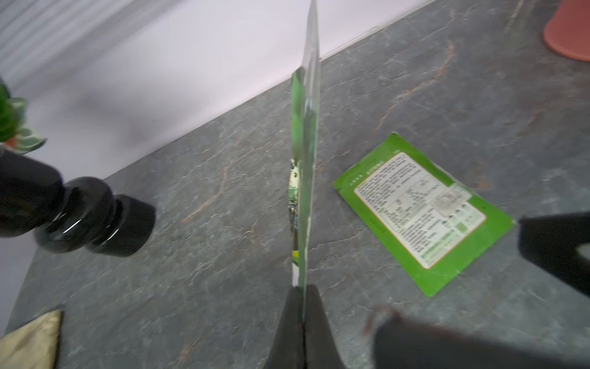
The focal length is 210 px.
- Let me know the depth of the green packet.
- roughly 21.5 centimeters
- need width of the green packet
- roughly 10.2 centimeters
